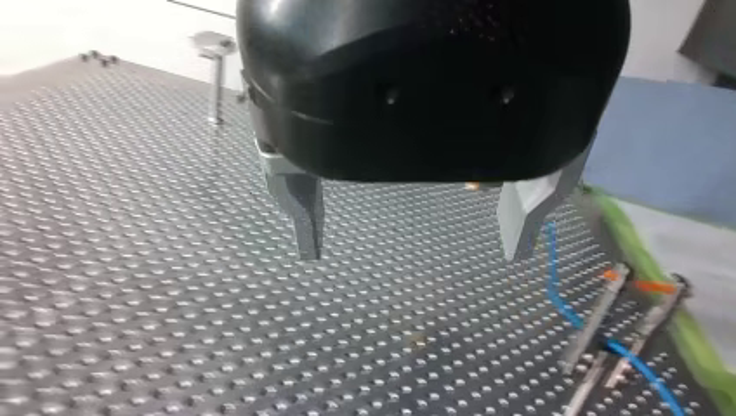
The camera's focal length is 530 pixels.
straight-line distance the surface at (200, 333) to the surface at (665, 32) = 134.4 cm.
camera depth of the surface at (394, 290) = 46.9 cm.
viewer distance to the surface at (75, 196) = 47.4 cm.
